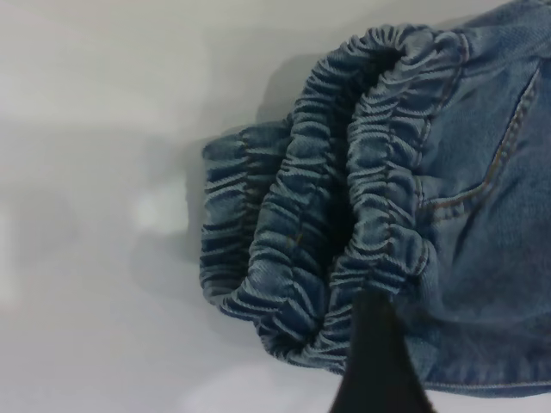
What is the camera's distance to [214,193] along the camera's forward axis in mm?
202

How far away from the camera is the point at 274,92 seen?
9.06 inches

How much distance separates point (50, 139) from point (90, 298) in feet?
0.203

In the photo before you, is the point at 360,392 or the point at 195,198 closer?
the point at 360,392

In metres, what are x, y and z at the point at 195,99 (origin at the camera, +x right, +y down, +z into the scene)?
(-0.035, -0.047, 0.218)

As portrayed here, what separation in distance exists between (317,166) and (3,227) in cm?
11.6

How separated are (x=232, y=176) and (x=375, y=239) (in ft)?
0.200

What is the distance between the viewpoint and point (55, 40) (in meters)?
0.199

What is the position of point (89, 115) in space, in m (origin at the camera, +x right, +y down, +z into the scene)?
(-0.073, -0.037, 0.203)

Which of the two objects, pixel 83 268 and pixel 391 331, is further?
pixel 83 268

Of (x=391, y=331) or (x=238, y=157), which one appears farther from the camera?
(x=238, y=157)

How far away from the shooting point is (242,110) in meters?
0.225

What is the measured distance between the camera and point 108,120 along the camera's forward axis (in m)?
0.206

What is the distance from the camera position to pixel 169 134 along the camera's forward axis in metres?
0.214

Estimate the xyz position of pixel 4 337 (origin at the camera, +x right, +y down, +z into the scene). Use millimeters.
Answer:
(-100, 45, 193)

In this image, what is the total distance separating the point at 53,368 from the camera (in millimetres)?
199

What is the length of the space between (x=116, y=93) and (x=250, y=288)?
0.095m

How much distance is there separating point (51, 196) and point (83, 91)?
0.137 ft

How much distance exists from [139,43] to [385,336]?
16.0 centimetres

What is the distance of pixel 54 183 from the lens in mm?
199

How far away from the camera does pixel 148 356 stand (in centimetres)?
21.2
